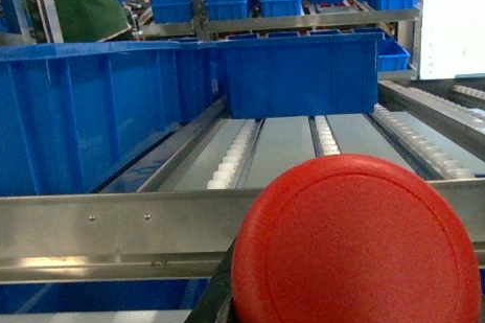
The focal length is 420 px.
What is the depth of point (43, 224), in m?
0.42
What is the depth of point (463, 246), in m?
0.07
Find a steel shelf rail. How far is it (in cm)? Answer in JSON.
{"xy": [90, 231], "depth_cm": 42.2}
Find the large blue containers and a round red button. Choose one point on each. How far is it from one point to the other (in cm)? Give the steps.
Large blue containers: at (68, 110), depth ≈ 42.8 cm
Round red button: at (358, 268), depth ≈ 6.4 cm
Offset across the image ≈ 23.7 cm
Depth offset = 42.8 − 6.4 = 36.4 cm
Straight-line distance = √(offset across the image² + depth offset²) = √(23.7² + 36.4²) = 43.4 cm
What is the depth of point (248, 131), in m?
0.80
